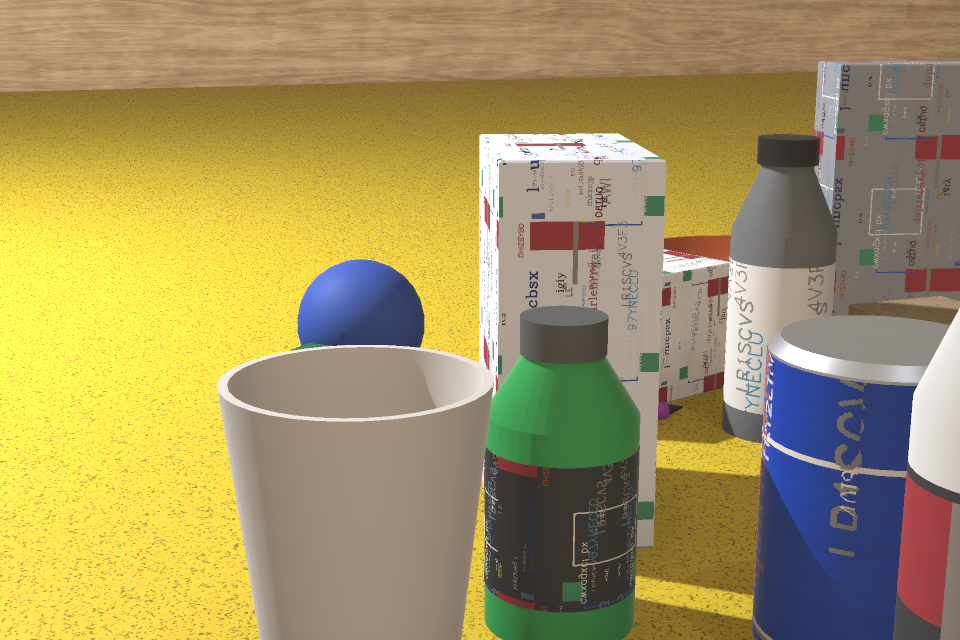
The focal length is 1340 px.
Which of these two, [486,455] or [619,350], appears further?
[619,350]

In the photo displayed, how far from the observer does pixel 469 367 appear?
41.9 cm

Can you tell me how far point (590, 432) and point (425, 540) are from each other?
0.081 meters

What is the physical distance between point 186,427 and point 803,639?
371mm

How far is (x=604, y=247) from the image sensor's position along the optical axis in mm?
513

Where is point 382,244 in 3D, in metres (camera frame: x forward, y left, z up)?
(1.208, 0.088, 0.068)

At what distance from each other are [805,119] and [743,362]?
1891 millimetres

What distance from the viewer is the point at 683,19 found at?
150.34 inches

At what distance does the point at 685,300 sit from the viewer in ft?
2.400

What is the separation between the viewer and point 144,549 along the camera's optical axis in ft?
1.775

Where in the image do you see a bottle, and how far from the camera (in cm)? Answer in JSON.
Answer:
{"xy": [774, 270], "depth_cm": 65.0}

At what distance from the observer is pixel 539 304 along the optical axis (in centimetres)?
51.6

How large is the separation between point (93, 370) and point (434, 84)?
2.696 m

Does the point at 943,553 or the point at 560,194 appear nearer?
the point at 943,553

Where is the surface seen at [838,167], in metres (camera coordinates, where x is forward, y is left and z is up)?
(0.775, -0.207, 0.088)

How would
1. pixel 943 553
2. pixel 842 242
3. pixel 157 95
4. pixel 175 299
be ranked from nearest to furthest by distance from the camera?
pixel 943 553 → pixel 842 242 → pixel 175 299 → pixel 157 95

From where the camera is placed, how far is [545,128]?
2280 millimetres

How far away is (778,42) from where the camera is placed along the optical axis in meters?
3.968
